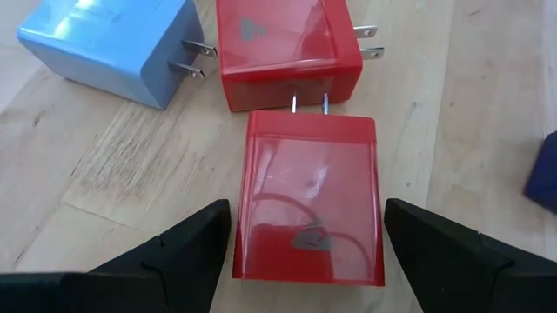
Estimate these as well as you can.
> Give me the range from the camera to the red plug block seen at x=310, y=204. Measure in cm. Number only.
8.8
> What's the z-distance of the light-blue plug block seen at x=110, y=43 from the camera in cm? Number only.
10.2
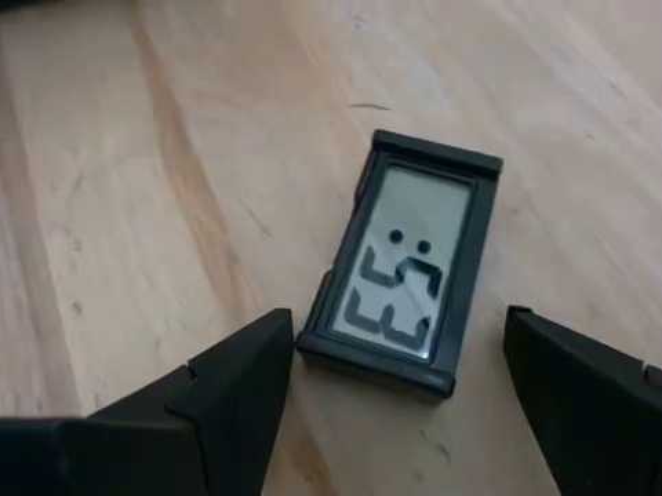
> Give me the range from the camera to the grey display. Measure in cm. Number only.
10.2
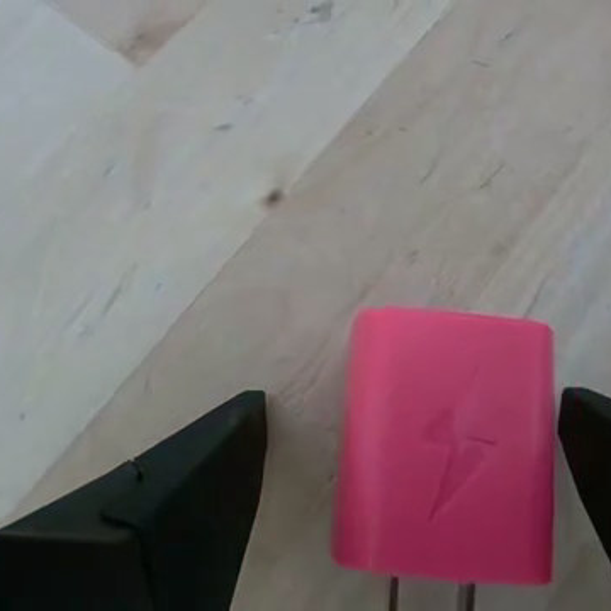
> Give me the range from the camera to the pink block. Measure in cm. Number only.
7.9
